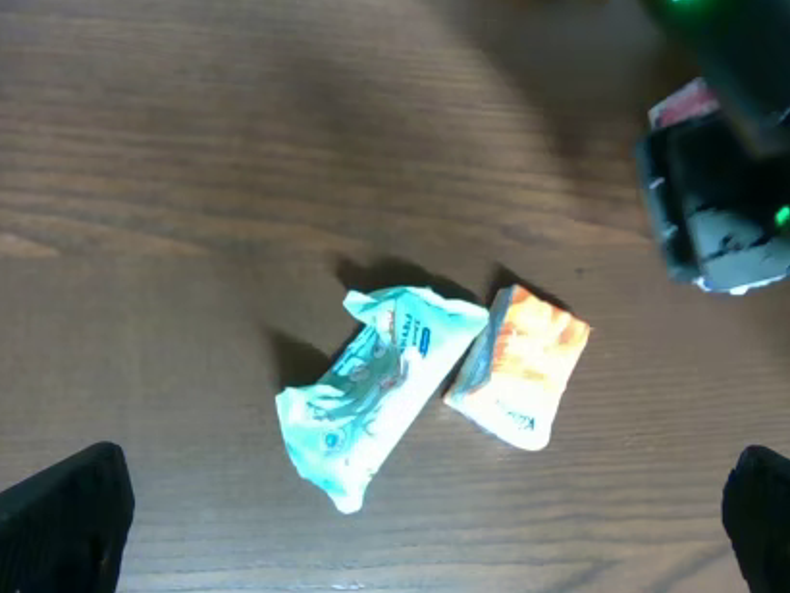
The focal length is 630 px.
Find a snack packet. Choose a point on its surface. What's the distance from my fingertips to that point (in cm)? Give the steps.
Where the fingertips would meet: at (419, 480), depth ≈ 9.5 cm
Snack packet: at (349, 414), depth ≈ 29.5 cm
Ahead = object depth − fingertip depth = 29.5 − 9.5 = 20.0 cm
Right of the fingertips ≈ -3.5 cm
Down from the fingertips ≈ 4.0 cm
Straight-line distance = √(ahead² + right² + down²) = √(20.0² + (-3.5)² + 4.0²) = 20.7 cm
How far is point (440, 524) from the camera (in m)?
0.325
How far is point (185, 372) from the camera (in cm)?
31.9
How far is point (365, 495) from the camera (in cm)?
32.1
